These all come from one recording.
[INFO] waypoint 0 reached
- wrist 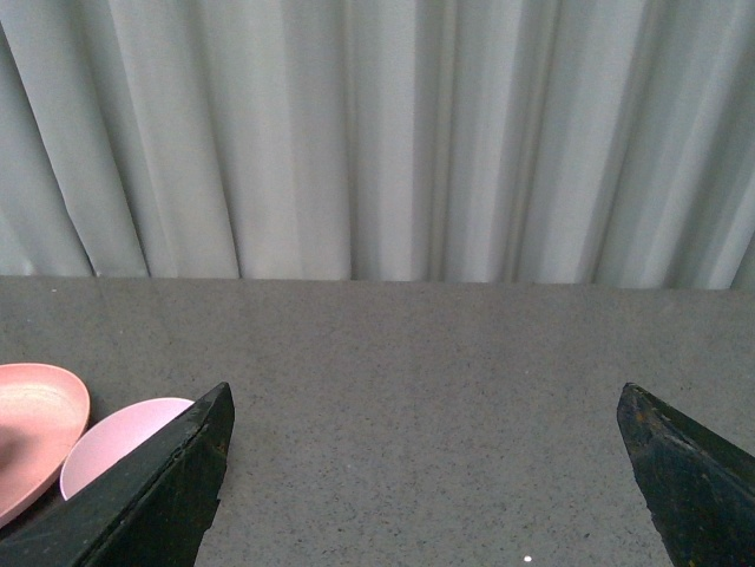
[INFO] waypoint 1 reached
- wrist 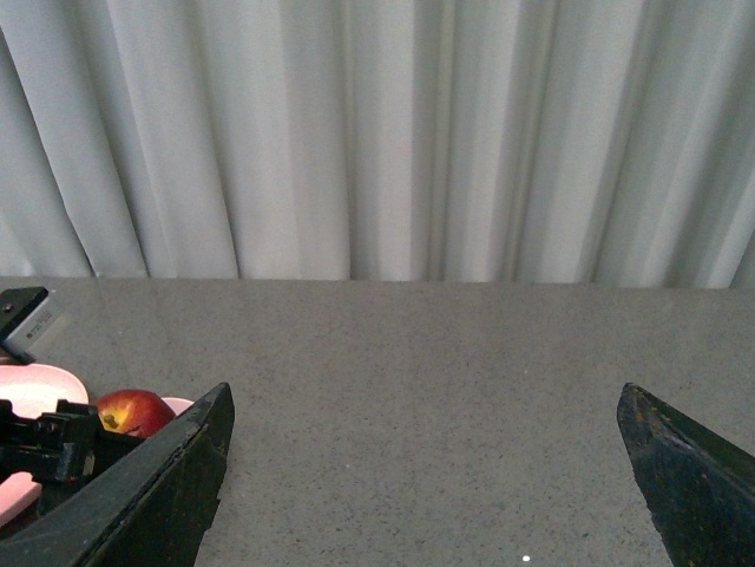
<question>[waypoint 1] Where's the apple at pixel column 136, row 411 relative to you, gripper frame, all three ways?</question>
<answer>20.1 centimeters left / 20.1 centimeters down / 19.7 centimeters forward</answer>
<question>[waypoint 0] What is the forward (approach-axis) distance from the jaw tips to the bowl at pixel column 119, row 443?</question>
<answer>21.6 centimeters</answer>
